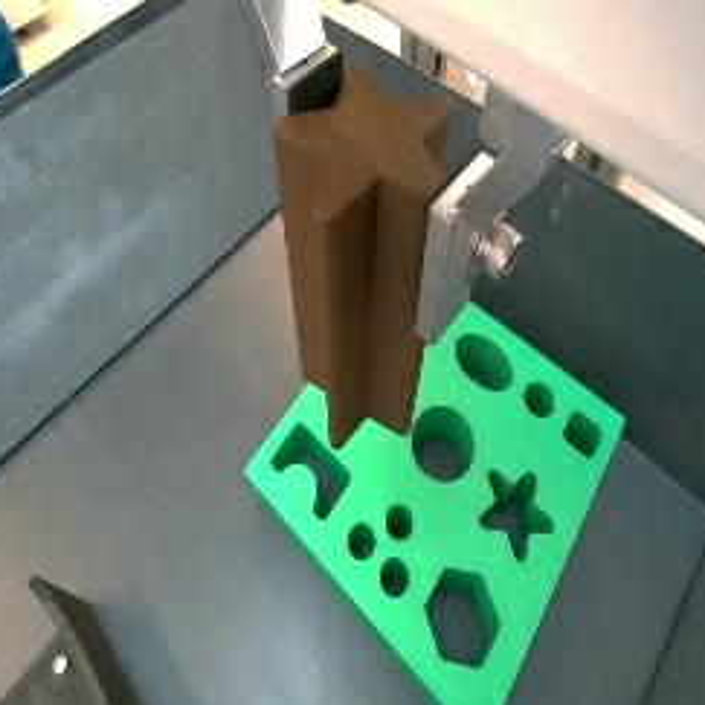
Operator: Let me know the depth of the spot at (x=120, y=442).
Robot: 44.8 centimetres or so.
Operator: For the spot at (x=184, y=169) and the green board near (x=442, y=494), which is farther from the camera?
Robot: I think the spot at (x=184, y=169).
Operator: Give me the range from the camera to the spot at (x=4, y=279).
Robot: It's about 41.2 centimetres away.
